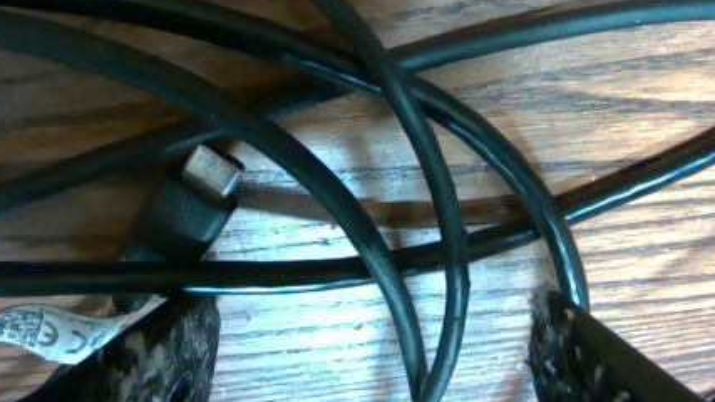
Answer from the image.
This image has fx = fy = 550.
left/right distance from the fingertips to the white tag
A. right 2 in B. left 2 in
B. left 2 in

